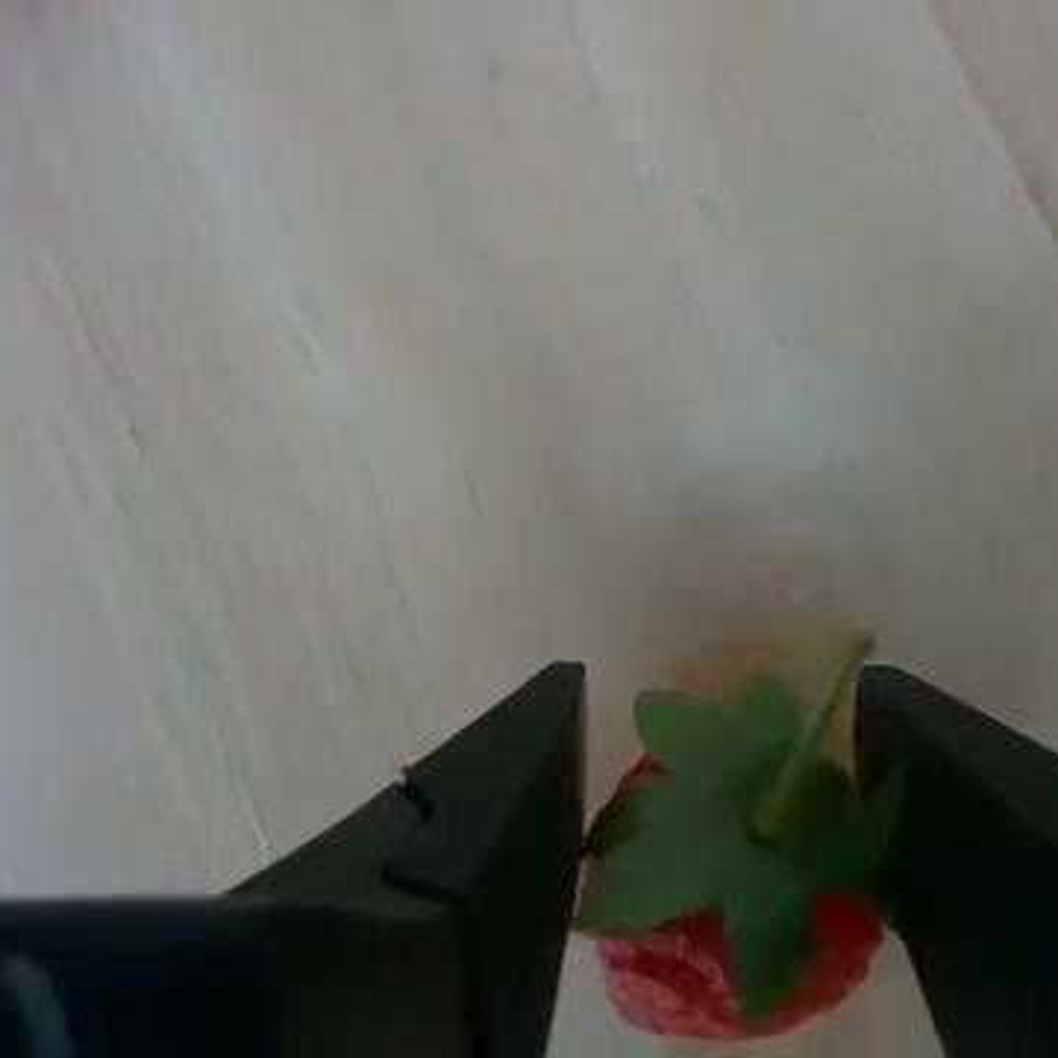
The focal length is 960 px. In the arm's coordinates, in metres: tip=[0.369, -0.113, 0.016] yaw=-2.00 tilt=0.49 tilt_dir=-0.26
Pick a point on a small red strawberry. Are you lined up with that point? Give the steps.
Small red strawberry: at (736, 900)
Spot straight below the gripper: (725, 703)
Offset right in the image ~ 0.001 m
Offset up in the image ~ -0.018 m
Image right, in the arm's axes = (cos(yaw), sin(yaw)) = (cos(-2.00), sin(-2.00)) = (-0.416, -0.909)
Image up, in the arm's axes = (-sin(yaw), cos(yaw)) = (0.909, -0.416)
Move = offset right * image right + offset up * image up = 0.001 * (-0.416, -0.909) + (-0.018) * (0.909, -0.416) = (-0.017, 0.007) m
Goal = tip + move = (0.369, -0.113) + (-0.017, 0.007) = (0.352, -0.106) m
Length of the move = sqrt((-0.017)**2 + 0.007**2) = 0.018 m
Lined up (within 0.02 m)? 0.018 < 0.02, so yes
